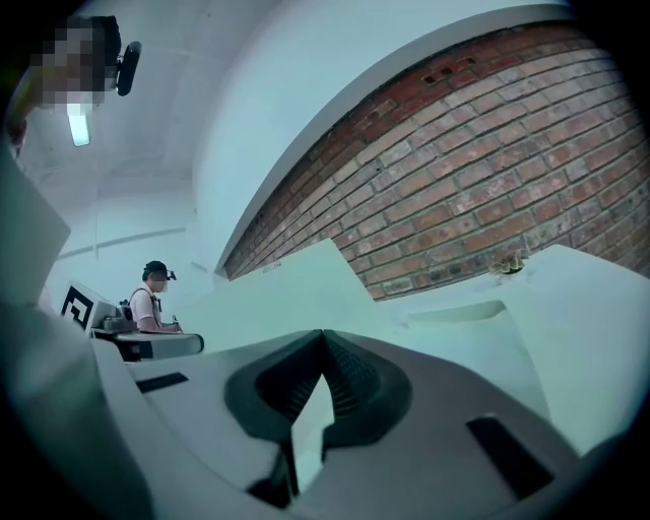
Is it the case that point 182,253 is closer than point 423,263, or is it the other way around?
point 423,263

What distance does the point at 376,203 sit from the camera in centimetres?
50.1

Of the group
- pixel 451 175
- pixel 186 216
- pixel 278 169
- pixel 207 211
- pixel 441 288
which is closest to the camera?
pixel 451 175

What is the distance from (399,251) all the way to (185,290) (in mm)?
2098

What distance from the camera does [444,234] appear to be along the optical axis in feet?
1.270

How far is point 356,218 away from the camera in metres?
0.557

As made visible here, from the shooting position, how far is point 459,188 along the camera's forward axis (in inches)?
13.09

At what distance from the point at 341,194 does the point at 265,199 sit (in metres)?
0.467

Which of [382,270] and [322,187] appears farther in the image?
[322,187]

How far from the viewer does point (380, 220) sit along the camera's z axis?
505mm

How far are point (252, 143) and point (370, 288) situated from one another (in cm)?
90.4

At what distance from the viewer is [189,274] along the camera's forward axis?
146.6cm

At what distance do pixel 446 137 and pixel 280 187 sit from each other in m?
0.763

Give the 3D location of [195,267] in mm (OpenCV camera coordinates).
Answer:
(-1568, 145, 1533)

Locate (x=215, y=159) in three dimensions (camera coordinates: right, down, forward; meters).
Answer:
(-0.929, -0.815, 1.017)

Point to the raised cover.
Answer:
[294, 290]

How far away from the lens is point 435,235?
1.326 feet

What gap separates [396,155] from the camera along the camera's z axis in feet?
1.380
